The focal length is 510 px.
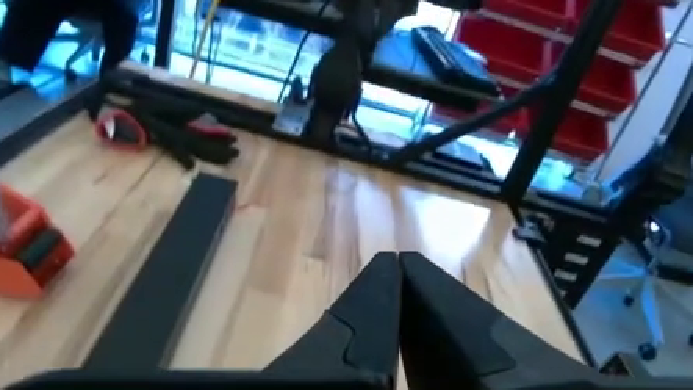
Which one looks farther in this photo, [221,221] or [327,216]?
[327,216]

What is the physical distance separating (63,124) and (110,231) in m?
0.264

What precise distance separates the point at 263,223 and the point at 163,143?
20.7 centimetres

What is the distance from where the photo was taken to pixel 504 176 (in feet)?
3.286

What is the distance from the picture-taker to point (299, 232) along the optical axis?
2.165ft

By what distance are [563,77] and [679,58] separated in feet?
9.320

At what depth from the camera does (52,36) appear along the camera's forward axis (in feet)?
8.908

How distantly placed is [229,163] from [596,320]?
2.077m

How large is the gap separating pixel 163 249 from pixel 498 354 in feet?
1.519

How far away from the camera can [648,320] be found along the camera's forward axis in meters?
2.268

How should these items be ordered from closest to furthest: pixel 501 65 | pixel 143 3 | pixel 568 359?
pixel 568 359 < pixel 143 3 < pixel 501 65

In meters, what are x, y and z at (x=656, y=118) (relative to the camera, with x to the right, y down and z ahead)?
(1.980, -0.490, 3.184)

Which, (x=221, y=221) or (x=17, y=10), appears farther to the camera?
(x=17, y=10)

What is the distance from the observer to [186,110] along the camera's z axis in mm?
793

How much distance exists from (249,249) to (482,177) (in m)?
0.539

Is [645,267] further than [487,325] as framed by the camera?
Yes

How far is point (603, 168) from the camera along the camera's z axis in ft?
11.348

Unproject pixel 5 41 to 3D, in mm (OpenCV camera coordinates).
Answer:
(-1811, -814, 2683)

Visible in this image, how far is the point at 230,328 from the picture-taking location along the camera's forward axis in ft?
1.602

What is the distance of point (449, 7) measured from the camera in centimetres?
43.0

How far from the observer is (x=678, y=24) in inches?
120.98

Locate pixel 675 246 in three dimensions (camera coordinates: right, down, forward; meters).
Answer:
(1.382, 0.218, 2.099)

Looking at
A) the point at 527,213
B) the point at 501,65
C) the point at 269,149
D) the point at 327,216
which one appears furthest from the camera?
the point at 501,65
